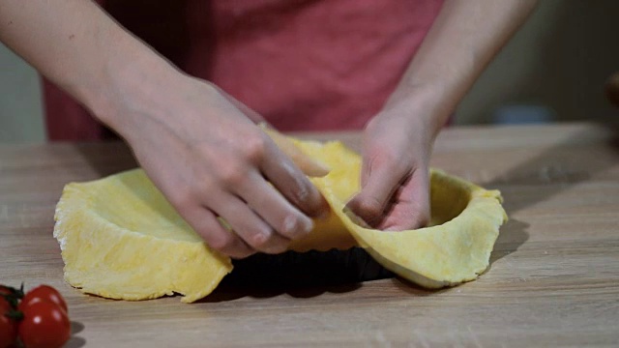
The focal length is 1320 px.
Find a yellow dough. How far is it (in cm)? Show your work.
Pixel: (186, 266)
Opposite edges: (58, 239), (503, 219)
Size in pixels = √((503 − 58)² + (239 − 219)²) = 445 px
Real size ≈ 32.0 cm
Distance = focal length × real size ÷ size in pixels = 1320 × 32.0 ÷ 445 = 94.9 cm
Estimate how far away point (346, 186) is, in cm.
109.2
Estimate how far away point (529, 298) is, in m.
0.922
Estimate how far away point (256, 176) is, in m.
0.882
